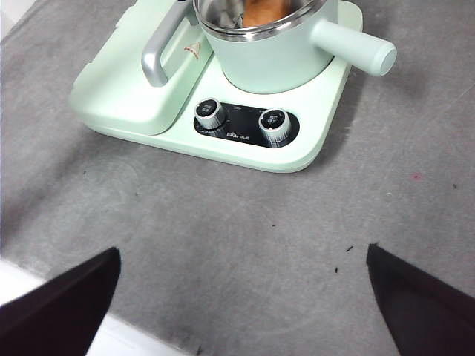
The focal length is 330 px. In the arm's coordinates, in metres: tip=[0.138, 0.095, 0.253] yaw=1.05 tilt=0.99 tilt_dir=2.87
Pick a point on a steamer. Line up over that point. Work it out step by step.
Steamer: at (274, 58)
Going straight down, the gripper lands at: (330, 340)
Offset right in the image ≈ -0.008 m
Offset up in the image ≈ 0.258 m
Image right, in the arm's axes = (cos(yaw), sin(yaw)) = (cos(1.05), sin(1.05)) = (0.498, 0.867)
Image up, in the arm's axes = (-sin(yaw), cos(yaw)) = (-0.867, 0.498)
Move = offset right * image right + offset up * image up = -0.008 * (0.498, 0.867) + 0.258 * (-0.867, 0.498) = (-0.228, 0.122) m
Goal = tip + move = (0.138, 0.095) + (-0.228, 0.122) = (-0.090, 0.217) m
Length of the move = sqrt((-0.228)^2 + 0.122^2) = 0.259 m
Lined up before moving (within 0.02 m)? 0.259 >= 0.02, so no
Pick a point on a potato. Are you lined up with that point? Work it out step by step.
Potato: at (260, 11)
Going straight down, the gripper lands at: (330, 340)
Offset right in the image ≈ -0.015 m
Offset up in the image ≈ 0.303 m
Image right, in the arm's axes = (cos(yaw), sin(yaw)) = (cos(1.05), sin(1.05)) = (0.498, 0.867)
Image up, in the arm's axes = (-sin(yaw), cos(yaw)) = (-0.867, 0.498)
Move = offset right * image right + offset up * image up = -0.015 * (0.498, 0.867) + 0.303 * (-0.867, 0.498) = (-0.270, 0.138) m
Goal = tip + move = (0.138, 0.095) + (-0.270, 0.138) = (-0.132, 0.233) m
Length of the move = sqrt((-0.270)^2 + 0.138^2) = 0.303 m
Lined up (within 0.02 m)? 0.303 >= 0.02, so no
